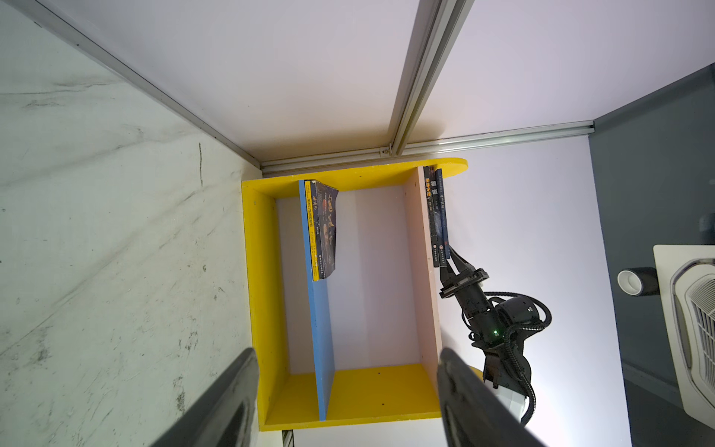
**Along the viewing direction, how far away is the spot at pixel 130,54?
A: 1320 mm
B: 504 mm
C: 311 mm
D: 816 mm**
C: 311 mm

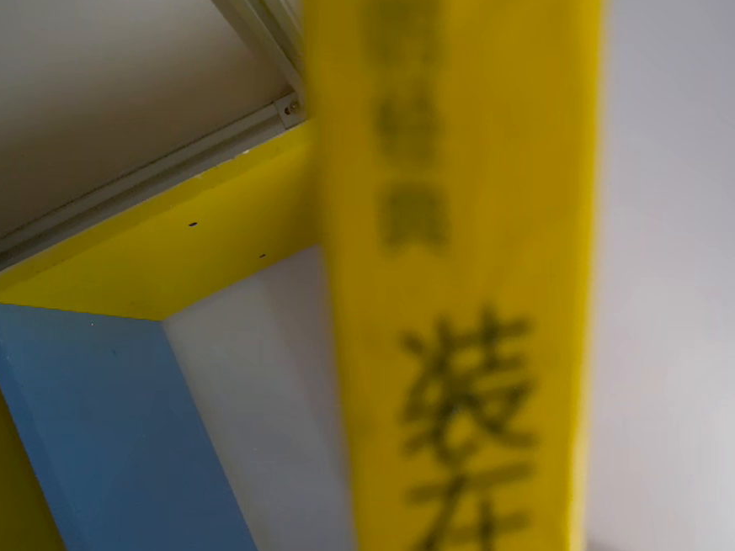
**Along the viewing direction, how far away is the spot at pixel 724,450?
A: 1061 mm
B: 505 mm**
B: 505 mm

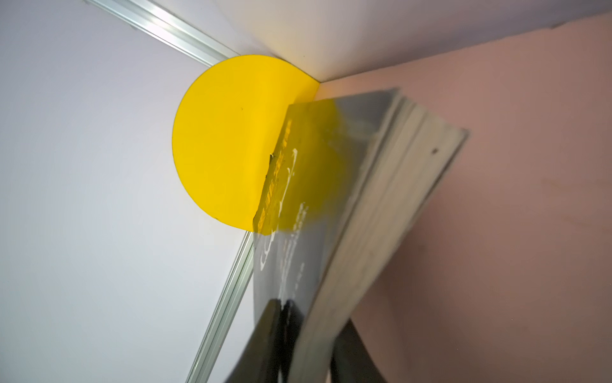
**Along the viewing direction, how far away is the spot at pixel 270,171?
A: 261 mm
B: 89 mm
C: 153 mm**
A: 261 mm

